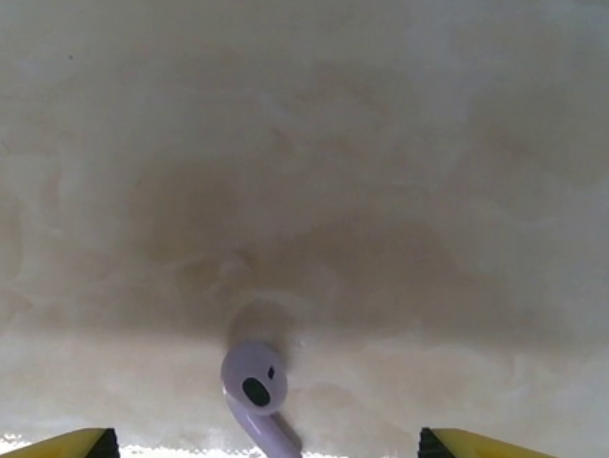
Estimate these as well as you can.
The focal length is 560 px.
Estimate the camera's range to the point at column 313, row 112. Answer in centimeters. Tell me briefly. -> 11.5 cm.
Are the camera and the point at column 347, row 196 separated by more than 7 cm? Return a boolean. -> true
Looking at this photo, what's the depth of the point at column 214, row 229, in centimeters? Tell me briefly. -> I'd say 11.7 cm.
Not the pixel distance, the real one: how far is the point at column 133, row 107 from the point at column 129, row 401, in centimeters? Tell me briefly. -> Just about 6.5 cm.
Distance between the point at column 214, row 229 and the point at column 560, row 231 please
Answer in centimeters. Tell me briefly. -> Somewhere around 7.3 cm.
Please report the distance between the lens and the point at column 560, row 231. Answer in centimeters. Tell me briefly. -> 12.0 cm or so.
